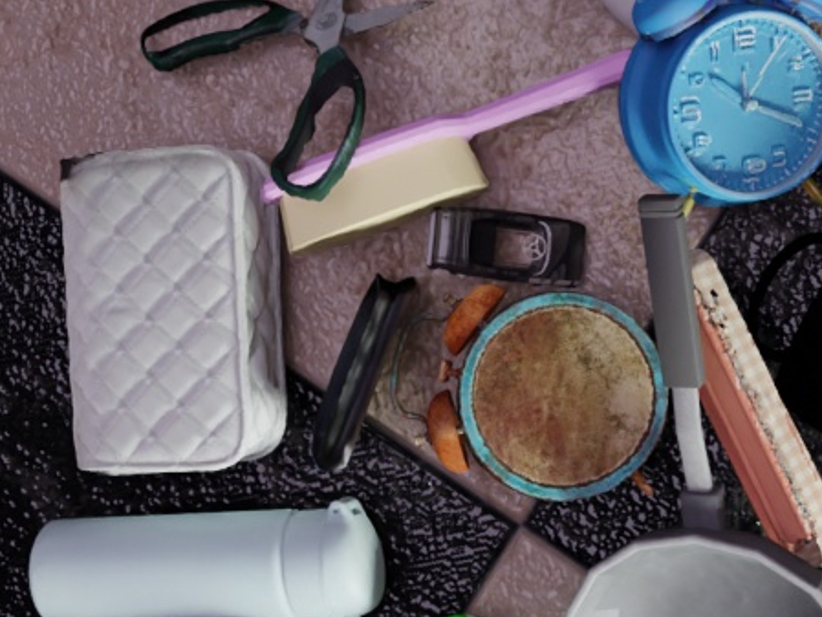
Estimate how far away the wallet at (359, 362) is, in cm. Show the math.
Edge pixels: (403, 278), (322, 469)
True size parallel to the image plane ≈ 11.8 cm
Apparent size = √((403 − 322)² + (469 − 278)²) = 207 px
Focal length ≈ 1680 px
Distance from the camera = focal length × true size ÷ apparent size = 1680 × 11.8 ÷ 207 = 95.8 cm
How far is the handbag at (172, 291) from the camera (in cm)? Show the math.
Edge pixels: (172, 146), (172, 473)
True size parallel to the image plane ≈ 19.5 cm
Apparent size = 473 − 146 = 327 px
Distance from the camera = focal length × true size ÷ apparent size = 1680 × 19.5 ÷ 327 = 100.2 cm
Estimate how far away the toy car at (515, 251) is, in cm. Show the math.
Edge pixels: (428, 237), (585, 255)
True size parallel to the image plane ≈ 9.0 cm
Apparent size = √((585 − 428)² + (255 − 237)²) = 158 px
Distance from the camera = focal length × true size ÷ apparent size = 1680 × 9.0 ÷ 158 = 95.7 cm
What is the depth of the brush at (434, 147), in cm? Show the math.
Edge pixels: (282, 198), (615, 84)
True size parallel to the image plane ≈ 19.9 cm
Apparent size = √((615 − 282)² + (198 − 84)²) = 352 px
Distance from the camera = focal length × true size ÷ apparent size = 1680 × 19.9 ÷ 352 = 95.0 cm
